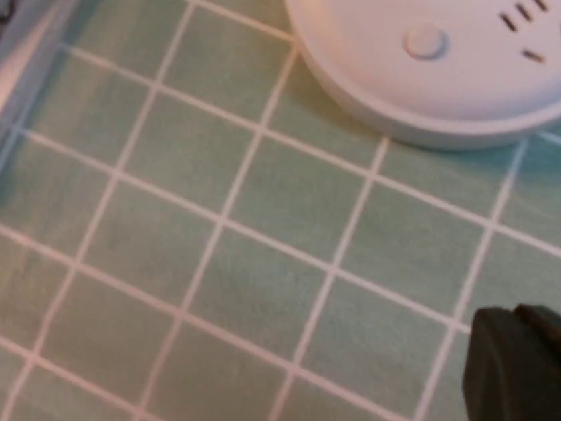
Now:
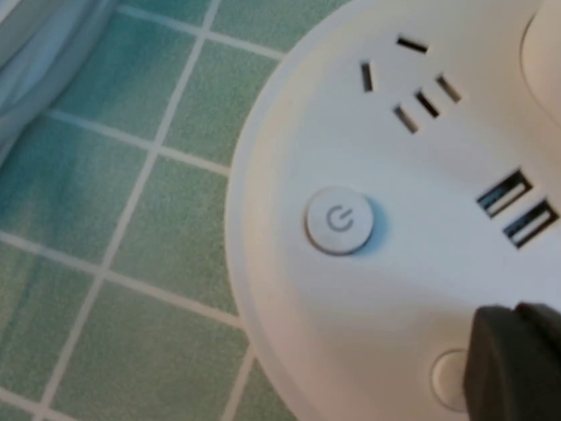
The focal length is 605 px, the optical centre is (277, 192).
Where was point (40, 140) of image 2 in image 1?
out of view
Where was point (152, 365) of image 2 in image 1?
[227, 59]
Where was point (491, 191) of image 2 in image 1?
out of view
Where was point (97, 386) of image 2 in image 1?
[191, 71]
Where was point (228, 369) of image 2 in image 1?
[276, 63]
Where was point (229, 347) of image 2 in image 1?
[278, 50]
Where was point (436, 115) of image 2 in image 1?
out of view
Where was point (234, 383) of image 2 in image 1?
[280, 72]
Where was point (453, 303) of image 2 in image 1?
out of view
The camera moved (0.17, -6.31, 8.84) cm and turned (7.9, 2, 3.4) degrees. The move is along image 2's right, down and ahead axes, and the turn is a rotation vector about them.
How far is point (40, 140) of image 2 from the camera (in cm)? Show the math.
Same point in image 1: out of view, so can't triangulate
Depth ≈ 17.6 cm
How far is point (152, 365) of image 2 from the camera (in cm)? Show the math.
Same point in image 1: (227, 59)
Lens distortion: small
With the camera's turn undone = (227, 59) rotated by (-7.9, -2, -3.4) degrees = (202, 148)
Disparity in y = 148 - 365 = -217 px
Pixels from centre = 148 - 192 = -44 px
Depth = (focal length · move down - pixels from centre · move ahead) / disparity = (605 · (-6.31) - (-44) · 8.84) / (-217) = (-3817.55 - (-388.96)) / (-217) = -3428.59 / (-217) = 15.8 cm
